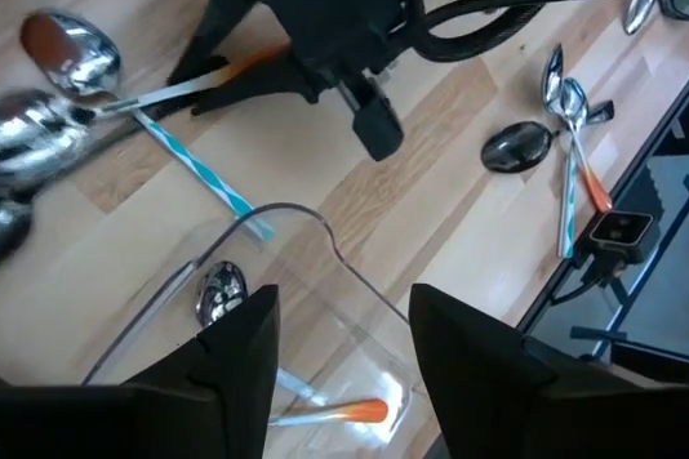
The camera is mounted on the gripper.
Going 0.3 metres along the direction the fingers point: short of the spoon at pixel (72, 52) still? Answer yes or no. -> No.
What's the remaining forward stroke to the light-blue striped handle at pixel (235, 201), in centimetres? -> 16.6 centimetres.
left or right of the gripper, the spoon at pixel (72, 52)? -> Left.
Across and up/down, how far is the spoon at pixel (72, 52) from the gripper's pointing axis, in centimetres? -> Left 13.6 centimetres; up 7.0 centimetres.
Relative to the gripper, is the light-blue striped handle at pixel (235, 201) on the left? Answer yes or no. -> Yes.
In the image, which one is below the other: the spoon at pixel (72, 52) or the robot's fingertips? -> The robot's fingertips.
